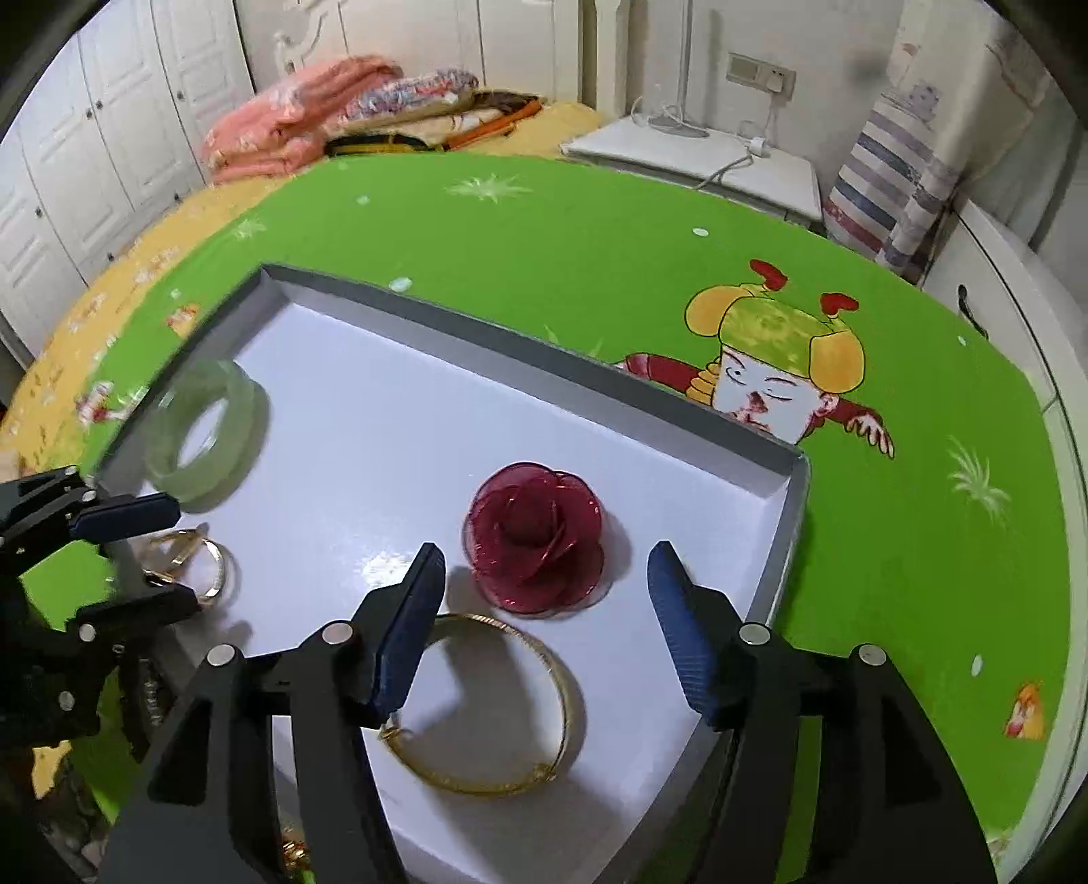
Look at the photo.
Which is farther away in this picture, the red fabric rose or the white nightstand? Answer in a sentence.
I think the white nightstand.

Give your best guess for how wide the red fabric rose is. Tell me briefly.
About 41 millimetres.

